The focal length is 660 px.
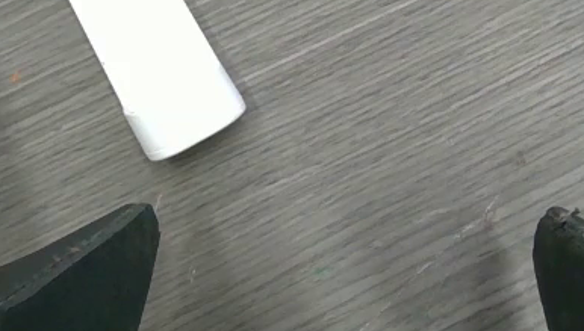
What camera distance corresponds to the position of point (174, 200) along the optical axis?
0.193 meters

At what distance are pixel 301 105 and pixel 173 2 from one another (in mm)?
47

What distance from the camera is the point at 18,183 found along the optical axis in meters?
0.202

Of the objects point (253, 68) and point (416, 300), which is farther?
point (253, 68)

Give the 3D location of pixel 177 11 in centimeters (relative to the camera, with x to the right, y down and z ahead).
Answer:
(-3.2, -4.4, 18.7)

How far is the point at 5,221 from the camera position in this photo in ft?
0.650

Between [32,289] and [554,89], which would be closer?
[32,289]

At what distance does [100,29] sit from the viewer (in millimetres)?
188

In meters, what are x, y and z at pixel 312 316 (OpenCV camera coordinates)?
(0.006, 0.040, 0.177)

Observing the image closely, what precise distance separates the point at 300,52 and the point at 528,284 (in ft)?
0.316

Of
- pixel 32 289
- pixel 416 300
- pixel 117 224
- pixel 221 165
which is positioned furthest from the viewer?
pixel 221 165

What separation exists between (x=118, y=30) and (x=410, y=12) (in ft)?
0.289

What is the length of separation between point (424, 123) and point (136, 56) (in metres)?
0.084

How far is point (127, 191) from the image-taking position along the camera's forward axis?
0.196 m

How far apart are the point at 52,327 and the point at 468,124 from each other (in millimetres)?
127

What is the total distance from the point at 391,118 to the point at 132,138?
78mm

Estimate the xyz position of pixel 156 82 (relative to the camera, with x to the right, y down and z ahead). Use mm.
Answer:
(-36, -23, 180)

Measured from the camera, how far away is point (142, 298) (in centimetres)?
15.0

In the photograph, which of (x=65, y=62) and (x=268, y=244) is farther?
(x=65, y=62)

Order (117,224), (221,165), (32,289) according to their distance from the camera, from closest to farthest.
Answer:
(32,289)
(117,224)
(221,165)

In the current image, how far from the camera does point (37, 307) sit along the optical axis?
10.0 cm

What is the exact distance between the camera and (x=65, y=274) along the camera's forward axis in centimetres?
11.0

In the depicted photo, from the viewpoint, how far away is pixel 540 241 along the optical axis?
142 mm
